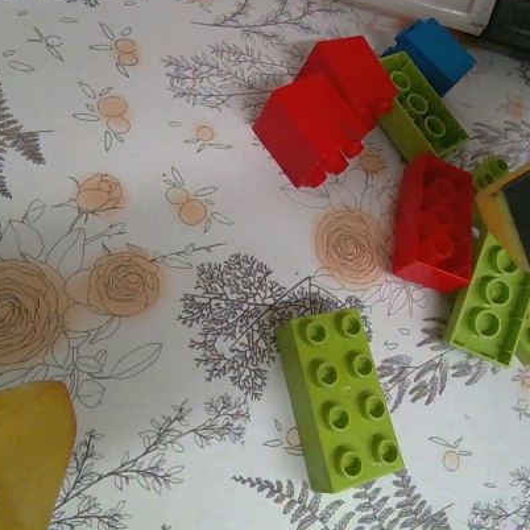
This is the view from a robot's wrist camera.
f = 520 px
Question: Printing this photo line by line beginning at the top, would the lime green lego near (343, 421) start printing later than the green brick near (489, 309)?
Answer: Yes

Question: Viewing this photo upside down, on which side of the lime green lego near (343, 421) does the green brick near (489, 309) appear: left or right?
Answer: Left

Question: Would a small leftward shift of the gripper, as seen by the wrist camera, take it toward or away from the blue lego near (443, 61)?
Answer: Away from

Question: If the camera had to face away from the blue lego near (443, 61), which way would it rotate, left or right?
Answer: Left

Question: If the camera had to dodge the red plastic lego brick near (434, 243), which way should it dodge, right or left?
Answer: Left

